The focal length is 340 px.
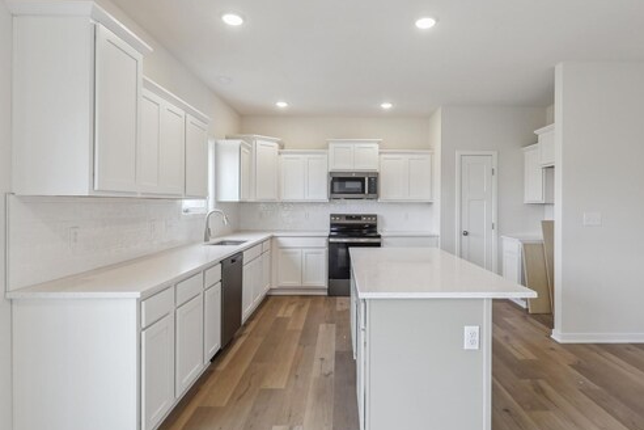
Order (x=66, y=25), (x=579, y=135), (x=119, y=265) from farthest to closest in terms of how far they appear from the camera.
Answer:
(x=579, y=135)
(x=119, y=265)
(x=66, y=25)

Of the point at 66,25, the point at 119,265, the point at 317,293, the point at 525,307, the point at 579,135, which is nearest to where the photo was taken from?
the point at 66,25

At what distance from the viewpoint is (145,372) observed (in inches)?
73.7

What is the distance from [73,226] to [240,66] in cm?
218

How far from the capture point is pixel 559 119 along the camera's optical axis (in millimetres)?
3224

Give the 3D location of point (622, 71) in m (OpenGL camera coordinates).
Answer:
(2.95, 1.41, -3.12)

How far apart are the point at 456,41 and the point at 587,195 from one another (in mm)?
1974

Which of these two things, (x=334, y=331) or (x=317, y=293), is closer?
(x=334, y=331)

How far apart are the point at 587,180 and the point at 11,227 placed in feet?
14.2

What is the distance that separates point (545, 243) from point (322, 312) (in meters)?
2.87

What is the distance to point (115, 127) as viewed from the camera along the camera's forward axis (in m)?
1.95

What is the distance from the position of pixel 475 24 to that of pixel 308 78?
185 cm

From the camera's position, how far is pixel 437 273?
6.97 feet

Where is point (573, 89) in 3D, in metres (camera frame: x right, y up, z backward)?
(2.48, 1.23, -3.16)

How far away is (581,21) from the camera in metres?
2.44

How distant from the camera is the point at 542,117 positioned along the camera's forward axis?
4715 mm

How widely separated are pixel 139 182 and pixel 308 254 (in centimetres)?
303

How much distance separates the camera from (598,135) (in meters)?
3.14

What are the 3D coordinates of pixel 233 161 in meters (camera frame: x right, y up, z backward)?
(-1.13, 0.69, -4.53)

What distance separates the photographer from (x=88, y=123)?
1.79m

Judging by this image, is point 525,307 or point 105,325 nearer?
point 105,325

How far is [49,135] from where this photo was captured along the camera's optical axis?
180 cm

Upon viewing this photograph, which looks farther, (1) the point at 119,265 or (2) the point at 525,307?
(2) the point at 525,307
